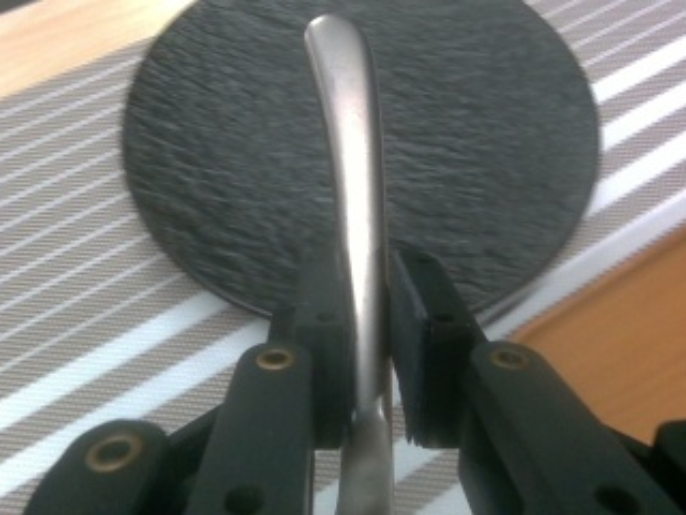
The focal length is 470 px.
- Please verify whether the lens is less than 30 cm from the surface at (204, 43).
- Yes.
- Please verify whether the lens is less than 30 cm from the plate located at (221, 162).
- Yes.
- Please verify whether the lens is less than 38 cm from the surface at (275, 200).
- Yes.
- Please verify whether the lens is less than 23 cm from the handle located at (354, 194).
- Yes.
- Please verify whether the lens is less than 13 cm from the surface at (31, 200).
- No.
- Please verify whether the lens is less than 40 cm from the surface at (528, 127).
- Yes.
